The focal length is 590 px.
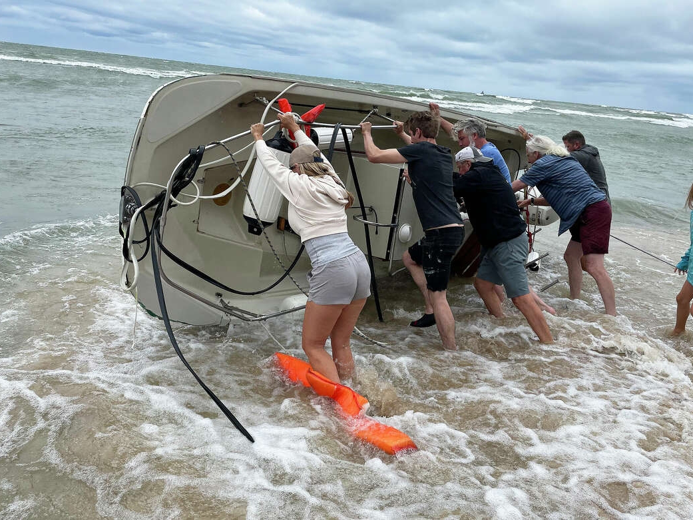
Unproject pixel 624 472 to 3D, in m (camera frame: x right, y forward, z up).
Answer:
(1.47, 3.13, -1.12)

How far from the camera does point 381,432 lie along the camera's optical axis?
3175 millimetres

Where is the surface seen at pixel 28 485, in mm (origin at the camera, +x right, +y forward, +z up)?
(-1535, 2870, -1087)

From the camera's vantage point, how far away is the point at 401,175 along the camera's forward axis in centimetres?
491

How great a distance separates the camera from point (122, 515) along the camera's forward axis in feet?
8.70

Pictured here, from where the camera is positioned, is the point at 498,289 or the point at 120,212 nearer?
the point at 120,212

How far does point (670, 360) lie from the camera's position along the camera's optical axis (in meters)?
4.66

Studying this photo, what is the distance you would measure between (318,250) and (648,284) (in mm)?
5508

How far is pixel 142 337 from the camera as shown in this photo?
15.4 feet

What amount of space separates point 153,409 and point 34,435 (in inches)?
25.0

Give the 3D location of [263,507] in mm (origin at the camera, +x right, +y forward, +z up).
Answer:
(-382, 2726, -1138)

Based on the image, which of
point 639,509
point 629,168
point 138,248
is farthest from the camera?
point 629,168

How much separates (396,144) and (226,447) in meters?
3.69

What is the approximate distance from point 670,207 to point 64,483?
1406 centimetres

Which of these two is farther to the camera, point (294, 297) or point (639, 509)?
point (294, 297)

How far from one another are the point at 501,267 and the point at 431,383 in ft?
3.76

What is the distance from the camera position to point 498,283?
16.0 feet

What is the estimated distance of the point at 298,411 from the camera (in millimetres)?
3532

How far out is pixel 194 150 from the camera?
3.40 metres

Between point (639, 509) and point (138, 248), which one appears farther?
point (138, 248)

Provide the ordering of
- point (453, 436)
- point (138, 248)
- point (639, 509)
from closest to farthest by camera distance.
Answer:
point (639, 509)
point (453, 436)
point (138, 248)

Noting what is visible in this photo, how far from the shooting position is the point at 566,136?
5.90 meters

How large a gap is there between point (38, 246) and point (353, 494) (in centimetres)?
557
